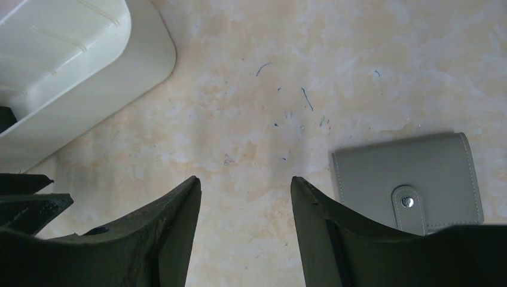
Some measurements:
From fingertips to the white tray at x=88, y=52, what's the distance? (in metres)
0.296 metres.
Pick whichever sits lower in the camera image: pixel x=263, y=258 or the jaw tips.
Pixel x=263, y=258.
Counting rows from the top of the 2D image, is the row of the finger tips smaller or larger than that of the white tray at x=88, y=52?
Larger.
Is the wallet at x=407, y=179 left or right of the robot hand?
Right.
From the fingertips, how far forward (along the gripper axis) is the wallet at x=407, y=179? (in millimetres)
34 millimetres.
